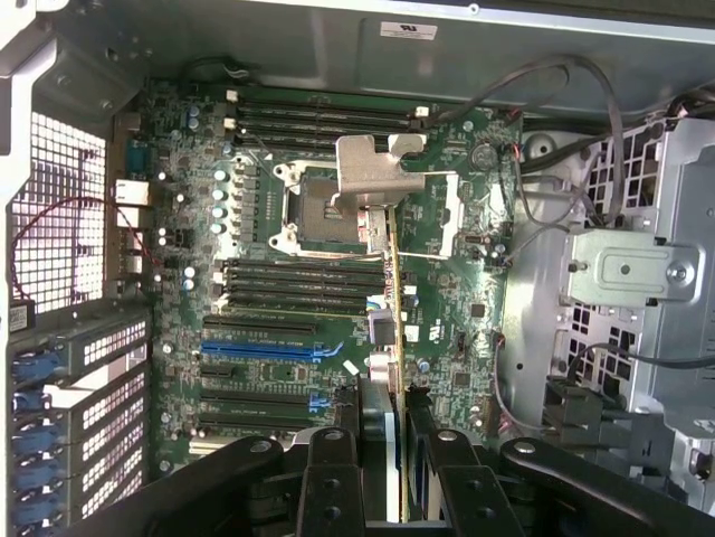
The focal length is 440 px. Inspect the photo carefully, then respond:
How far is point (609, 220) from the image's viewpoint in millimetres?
295

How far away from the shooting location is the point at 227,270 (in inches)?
13.49

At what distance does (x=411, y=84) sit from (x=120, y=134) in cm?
21.5

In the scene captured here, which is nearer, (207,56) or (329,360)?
(207,56)

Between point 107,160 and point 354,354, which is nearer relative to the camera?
point 107,160

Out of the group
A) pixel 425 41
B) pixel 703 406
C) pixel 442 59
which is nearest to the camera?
pixel 425 41

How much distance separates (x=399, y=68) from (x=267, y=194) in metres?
0.14

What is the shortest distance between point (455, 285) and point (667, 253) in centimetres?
14.5

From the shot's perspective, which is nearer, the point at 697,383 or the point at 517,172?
the point at 697,383

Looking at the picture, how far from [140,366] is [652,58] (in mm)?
391

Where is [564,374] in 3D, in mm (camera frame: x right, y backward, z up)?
(179, -375, -86)

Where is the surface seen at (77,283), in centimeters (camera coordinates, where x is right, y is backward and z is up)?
(-18.1, -28.4, -0.6)

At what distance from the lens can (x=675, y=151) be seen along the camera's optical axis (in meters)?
0.28

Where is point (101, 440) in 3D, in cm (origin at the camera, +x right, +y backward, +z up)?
(-16.7, -28.5, -10.9)

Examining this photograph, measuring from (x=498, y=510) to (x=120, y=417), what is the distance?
310 mm

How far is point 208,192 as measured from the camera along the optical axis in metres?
0.34

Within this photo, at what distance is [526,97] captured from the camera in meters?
0.32

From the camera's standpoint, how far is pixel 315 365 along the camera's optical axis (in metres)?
0.36

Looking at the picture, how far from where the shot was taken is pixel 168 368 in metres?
0.36

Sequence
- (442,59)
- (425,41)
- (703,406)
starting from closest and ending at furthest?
(425,41) < (442,59) < (703,406)

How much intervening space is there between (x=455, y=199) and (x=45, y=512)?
1.021ft

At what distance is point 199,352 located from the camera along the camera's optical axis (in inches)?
14.04

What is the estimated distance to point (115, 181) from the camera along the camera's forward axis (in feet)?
1.04
